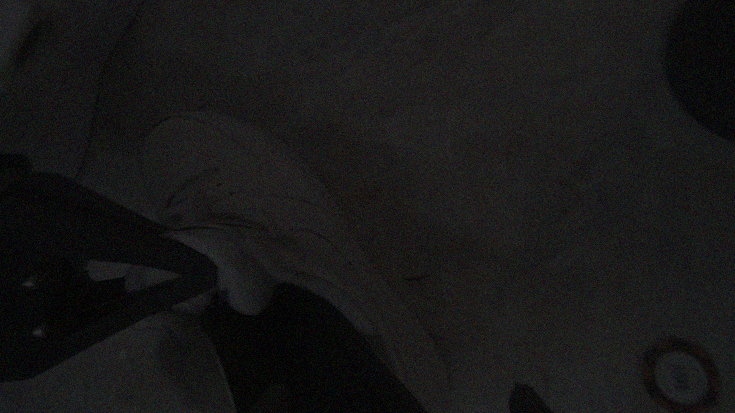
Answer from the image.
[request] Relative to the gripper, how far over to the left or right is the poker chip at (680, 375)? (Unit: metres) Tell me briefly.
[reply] Approximately 0.169 m to the right.
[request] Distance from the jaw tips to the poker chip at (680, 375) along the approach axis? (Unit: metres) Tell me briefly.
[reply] 0.091 m from the fingertips.
